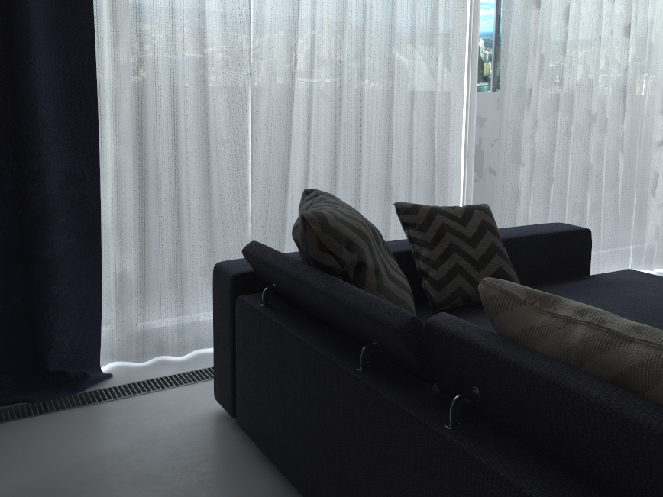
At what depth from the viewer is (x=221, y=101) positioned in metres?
2.62

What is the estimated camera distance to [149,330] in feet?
8.69

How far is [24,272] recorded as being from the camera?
2.36 metres

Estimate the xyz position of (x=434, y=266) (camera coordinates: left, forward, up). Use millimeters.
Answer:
(-347, 2270, -58)

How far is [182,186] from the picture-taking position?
2591mm

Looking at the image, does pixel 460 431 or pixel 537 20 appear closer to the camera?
pixel 460 431

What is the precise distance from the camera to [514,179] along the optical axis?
3.37 m

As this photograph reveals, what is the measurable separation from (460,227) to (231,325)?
87 cm

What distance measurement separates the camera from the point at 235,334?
6.83 ft

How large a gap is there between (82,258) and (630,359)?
1.94 m

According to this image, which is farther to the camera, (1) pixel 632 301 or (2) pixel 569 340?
(1) pixel 632 301

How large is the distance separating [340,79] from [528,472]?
2.02 metres

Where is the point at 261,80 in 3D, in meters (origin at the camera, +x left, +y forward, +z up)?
(0.28, 2.67, 0.68)

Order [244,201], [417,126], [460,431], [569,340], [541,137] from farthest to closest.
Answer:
[541,137] → [417,126] → [244,201] → [460,431] → [569,340]

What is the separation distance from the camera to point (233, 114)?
263cm

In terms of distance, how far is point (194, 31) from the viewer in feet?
8.14

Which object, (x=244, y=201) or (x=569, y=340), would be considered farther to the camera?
(x=244, y=201)

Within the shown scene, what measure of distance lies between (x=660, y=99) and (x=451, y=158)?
1525 mm

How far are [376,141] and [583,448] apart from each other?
6.93 feet

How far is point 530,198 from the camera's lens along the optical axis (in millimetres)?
3456

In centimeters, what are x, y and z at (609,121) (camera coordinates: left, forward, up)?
(-156, 371, 71)

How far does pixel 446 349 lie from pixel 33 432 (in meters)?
1.45

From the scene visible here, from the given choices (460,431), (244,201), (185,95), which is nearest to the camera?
(460,431)
